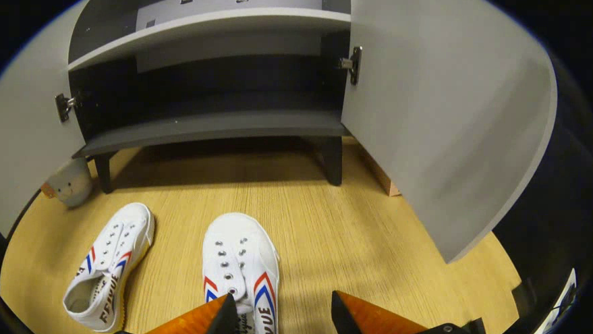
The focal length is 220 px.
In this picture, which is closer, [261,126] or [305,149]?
[261,126]

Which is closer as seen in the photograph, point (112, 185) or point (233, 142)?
point (112, 185)

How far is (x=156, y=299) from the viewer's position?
16.8 cm

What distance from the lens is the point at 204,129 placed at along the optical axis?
311 millimetres

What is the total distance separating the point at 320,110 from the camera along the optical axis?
42.1 centimetres

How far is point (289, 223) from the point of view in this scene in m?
0.30

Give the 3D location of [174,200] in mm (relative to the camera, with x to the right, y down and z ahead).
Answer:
(-210, 60, 328)

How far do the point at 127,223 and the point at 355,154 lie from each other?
47.2cm

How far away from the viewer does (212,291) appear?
0.15 m

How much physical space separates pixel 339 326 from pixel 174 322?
9.7cm

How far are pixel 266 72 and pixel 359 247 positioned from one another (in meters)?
0.55

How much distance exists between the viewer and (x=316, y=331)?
160mm

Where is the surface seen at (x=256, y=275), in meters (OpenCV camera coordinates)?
(-0.038, 0.118, 0.182)

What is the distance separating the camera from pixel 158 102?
1.667ft

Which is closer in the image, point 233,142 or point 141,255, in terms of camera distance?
point 141,255

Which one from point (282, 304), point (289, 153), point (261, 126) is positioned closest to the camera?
point (282, 304)

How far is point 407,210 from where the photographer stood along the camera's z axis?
0.33 metres

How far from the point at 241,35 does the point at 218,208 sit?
524 millimetres

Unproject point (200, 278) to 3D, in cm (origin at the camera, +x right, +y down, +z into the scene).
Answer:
(-11.3, 14.7, 20.7)

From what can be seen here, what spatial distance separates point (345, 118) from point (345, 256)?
24.5 cm

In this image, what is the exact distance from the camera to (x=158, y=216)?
0.964ft

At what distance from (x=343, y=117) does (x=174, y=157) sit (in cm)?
38.3

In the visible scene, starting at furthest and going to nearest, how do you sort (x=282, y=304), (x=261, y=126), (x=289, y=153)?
1. (x=289, y=153)
2. (x=261, y=126)
3. (x=282, y=304)
